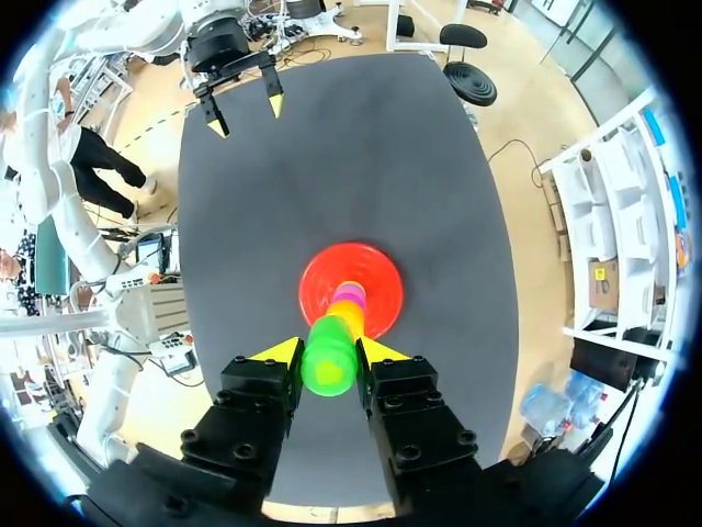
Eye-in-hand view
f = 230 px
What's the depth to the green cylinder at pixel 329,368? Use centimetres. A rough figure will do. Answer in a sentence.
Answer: From the lens, the green cylinder at pixel 329,368 is about 9 cm away.
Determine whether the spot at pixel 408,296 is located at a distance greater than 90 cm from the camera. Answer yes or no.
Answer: no
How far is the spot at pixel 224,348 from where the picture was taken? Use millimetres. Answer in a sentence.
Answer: Measured from the camera, the spot at pixel 224,348 is 404 mm away.
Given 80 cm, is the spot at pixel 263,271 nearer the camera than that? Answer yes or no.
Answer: yes
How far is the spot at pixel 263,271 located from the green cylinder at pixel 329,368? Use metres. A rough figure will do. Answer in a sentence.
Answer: The direct distance between the spot at pixel 263,271 and the green cylinder at pixel 329,368 works out to 0.34 m.
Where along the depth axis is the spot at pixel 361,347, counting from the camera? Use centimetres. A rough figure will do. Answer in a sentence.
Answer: Looking through the camera, the spot at pixel 361,347 is about 10 cm away.
